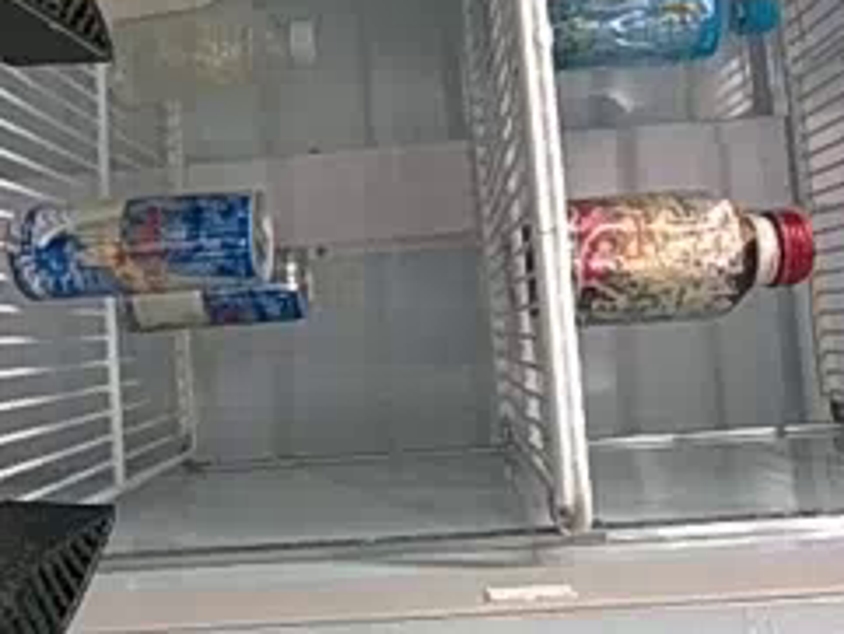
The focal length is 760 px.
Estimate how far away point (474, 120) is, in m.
0.674
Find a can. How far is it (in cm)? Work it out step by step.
Pixel: (169, 243)
Opposite edges: (136, 201), (143, 292)
Size in the image = √((143 − 136)² + (292 − 201)²) = 91 px
Actual size ≈ 4.9 cm
Distance = focal length × actual size ÷ size in the image = 760 × 4.9 ÷ 91 = 40.9 cm
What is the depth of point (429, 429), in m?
0.694
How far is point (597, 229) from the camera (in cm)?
37.1
